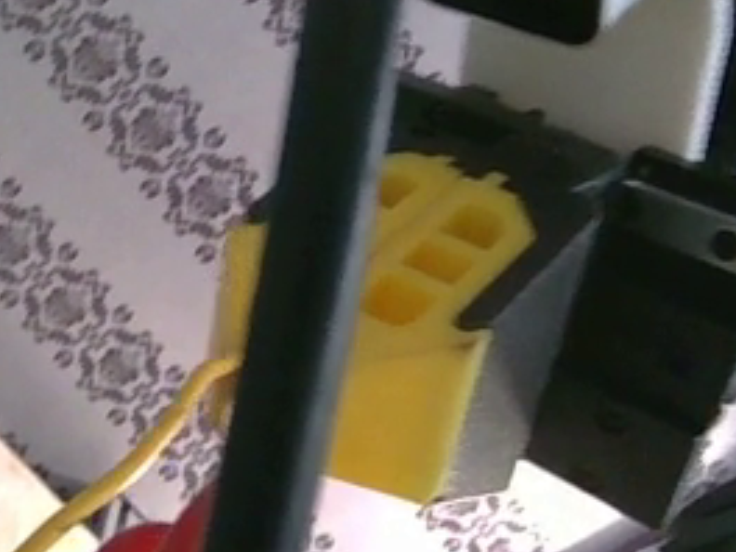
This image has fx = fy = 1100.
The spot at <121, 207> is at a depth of 29.2 in.
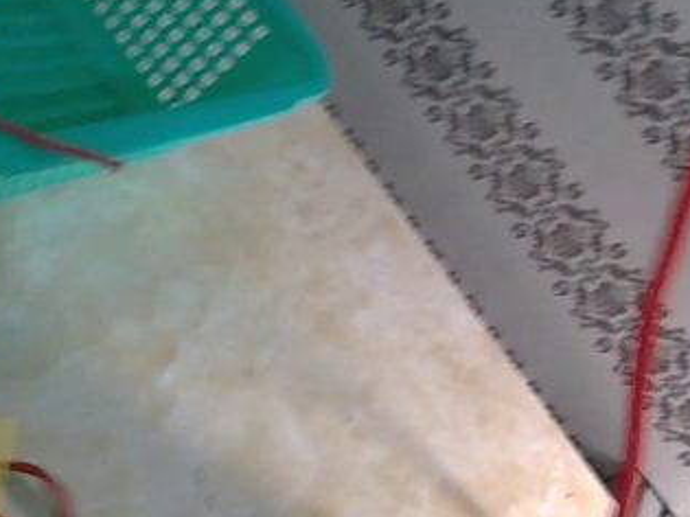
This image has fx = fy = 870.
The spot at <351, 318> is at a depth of 22.1 in.
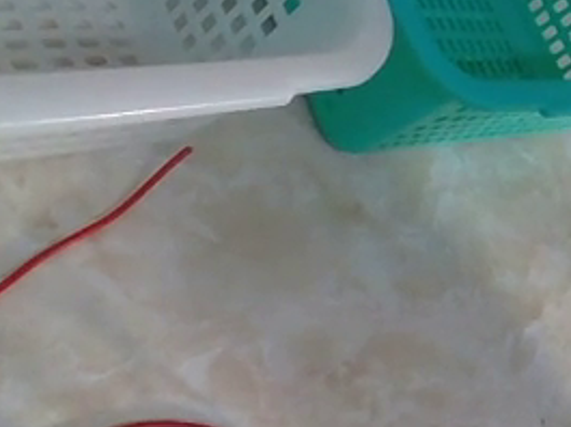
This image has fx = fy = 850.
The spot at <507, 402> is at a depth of 16.1 in.
